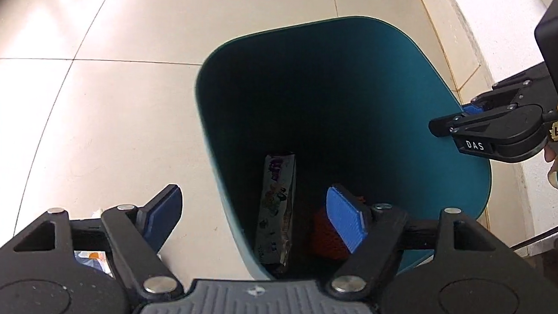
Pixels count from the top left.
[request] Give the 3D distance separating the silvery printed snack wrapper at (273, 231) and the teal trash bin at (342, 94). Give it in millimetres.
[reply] 188 mm
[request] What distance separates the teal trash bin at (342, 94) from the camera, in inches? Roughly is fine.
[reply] 14 in
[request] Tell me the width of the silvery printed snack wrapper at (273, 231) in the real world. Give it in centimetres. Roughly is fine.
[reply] 4 cm
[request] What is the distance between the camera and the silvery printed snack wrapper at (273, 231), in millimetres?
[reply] 380 mm
